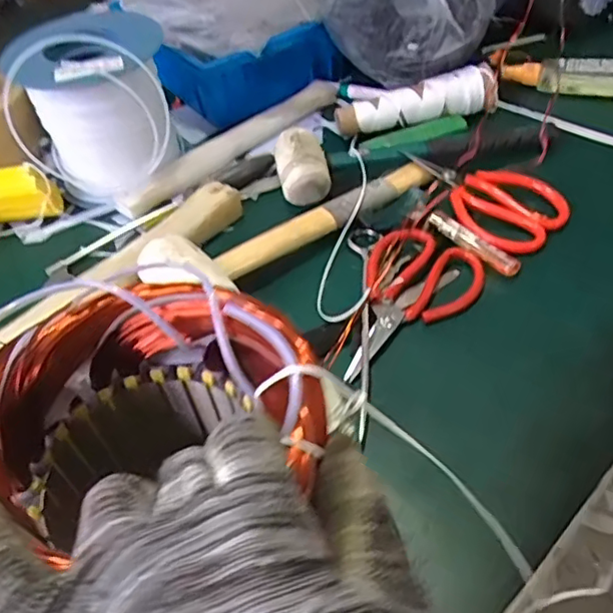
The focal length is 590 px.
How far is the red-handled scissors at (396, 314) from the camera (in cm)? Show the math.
Opposite edges: (367, 249), (365, 392)
True size across the line of sight ≈ 11.3 cm
Size in pixels = √((367 - 365)² + (392 - 249)²) = 143 px
Depth = focal length · true size / size in pixels = 590 · 11.3 / 143 = 46.6 cm
